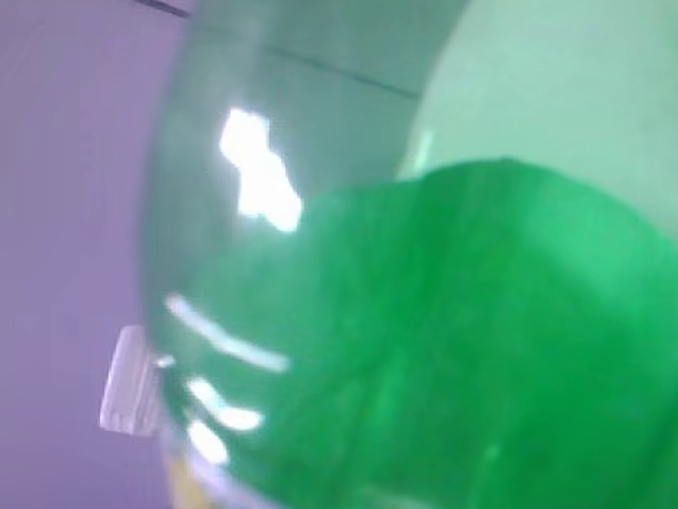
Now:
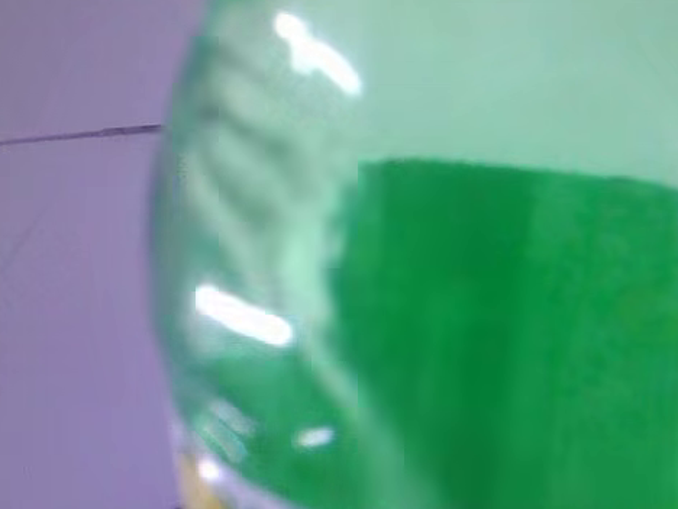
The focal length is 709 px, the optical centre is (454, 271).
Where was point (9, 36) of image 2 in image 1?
out of view
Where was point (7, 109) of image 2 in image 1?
out of view
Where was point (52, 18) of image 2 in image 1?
out of view
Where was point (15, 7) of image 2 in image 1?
out of view
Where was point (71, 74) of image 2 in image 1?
out of view
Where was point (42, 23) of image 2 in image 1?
out of view
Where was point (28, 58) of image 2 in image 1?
out of view
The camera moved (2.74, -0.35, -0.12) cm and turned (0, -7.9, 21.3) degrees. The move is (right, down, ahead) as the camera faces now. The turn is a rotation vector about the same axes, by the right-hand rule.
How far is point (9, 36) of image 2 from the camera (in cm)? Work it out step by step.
Match in image 1: out of view, so can't triangulate
Depth by eye ≈ 40.3 cm
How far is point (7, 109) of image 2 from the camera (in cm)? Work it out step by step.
Match in image 1: out of view, so can't triangulate
Depth by eye ≈ 40.9 cm
